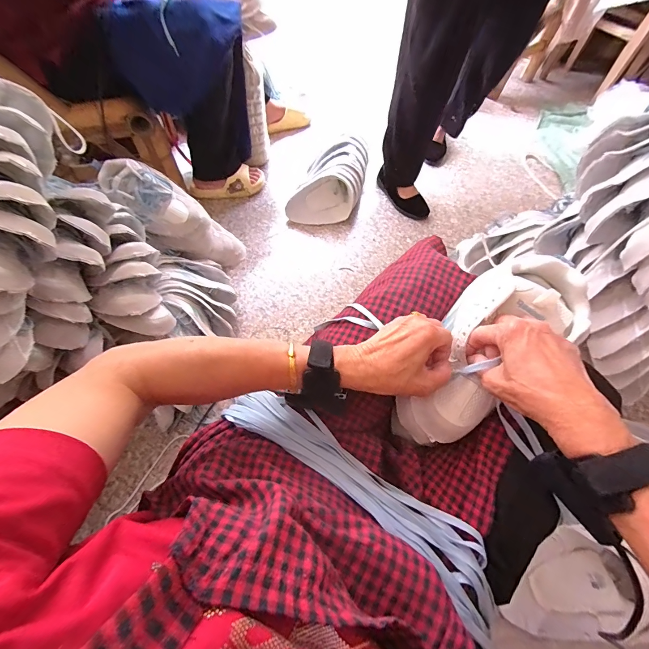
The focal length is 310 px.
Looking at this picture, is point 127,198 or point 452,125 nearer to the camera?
point 127,198

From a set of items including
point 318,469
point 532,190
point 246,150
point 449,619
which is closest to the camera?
point 449,619

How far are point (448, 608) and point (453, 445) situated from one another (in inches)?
6.51

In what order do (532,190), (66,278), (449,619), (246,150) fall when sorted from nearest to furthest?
(449,619) < (66,278) < (246,150) < (532,190)

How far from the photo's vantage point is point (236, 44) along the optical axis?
2.599 feet

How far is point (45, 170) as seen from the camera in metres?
0.488

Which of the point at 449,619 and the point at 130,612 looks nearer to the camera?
the point at 130,612

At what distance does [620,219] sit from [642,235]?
0.305 feet

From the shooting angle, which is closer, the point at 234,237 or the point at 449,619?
the point at 449,619

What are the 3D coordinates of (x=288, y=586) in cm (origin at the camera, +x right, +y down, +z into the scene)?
(-2.1, 15.1, 18.1)

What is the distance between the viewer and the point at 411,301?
15.94 inches

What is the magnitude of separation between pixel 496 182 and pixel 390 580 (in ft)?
4.159

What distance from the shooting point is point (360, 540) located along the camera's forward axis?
0.800 feet

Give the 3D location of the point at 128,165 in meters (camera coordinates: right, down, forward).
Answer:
(-0.449, -0.365, 0.719)

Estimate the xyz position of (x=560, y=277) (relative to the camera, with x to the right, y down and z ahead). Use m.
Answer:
(0.263, -0.052, 0.350)

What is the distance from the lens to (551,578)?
1.840 ft

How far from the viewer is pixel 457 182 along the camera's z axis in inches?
44.18

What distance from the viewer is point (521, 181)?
3.764ft

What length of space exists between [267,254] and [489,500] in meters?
0.837

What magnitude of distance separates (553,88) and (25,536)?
7.445ft

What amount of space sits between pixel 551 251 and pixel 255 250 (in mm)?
770

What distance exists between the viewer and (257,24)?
0.854m

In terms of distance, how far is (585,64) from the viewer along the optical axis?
4.678ft
